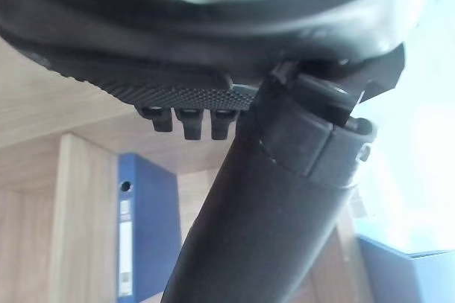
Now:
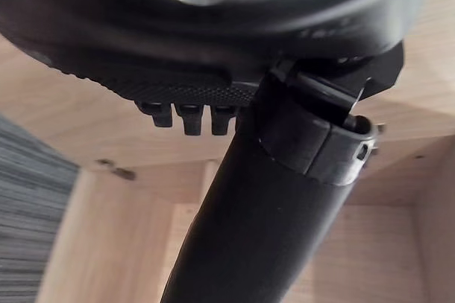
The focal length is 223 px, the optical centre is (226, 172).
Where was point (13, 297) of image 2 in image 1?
out of view
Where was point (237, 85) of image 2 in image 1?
on the gripper
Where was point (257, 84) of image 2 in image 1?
on the gripper
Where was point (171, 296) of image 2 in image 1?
on the gripper
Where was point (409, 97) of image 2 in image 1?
hidden
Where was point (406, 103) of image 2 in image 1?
hidden
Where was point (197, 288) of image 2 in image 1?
on the gripper
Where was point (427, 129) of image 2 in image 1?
hidden
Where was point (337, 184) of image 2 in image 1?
on the gripper
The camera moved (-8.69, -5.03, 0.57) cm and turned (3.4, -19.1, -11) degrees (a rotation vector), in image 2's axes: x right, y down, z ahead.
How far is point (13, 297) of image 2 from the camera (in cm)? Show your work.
Match in image 1: out of view, so can't triangulate
Depth ≈ 55.5 cm
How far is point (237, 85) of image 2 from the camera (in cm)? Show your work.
Match in image 1: it moves with the camera, so can't triangulate
Depth ≈ 6.3 cm
